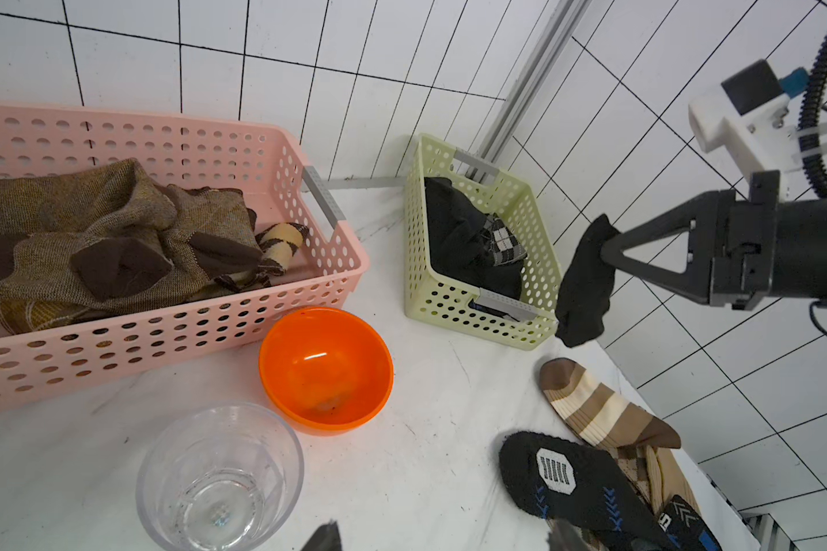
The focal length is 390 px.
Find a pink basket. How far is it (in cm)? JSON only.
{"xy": [199, 160], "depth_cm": 41.0}
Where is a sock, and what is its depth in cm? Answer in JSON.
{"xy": [564, 479], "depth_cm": 42.7}
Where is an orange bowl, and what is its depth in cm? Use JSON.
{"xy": [326, 361], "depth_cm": 36.6}
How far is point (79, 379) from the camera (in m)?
0.27
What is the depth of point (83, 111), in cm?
32.9
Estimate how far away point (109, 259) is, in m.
0.25
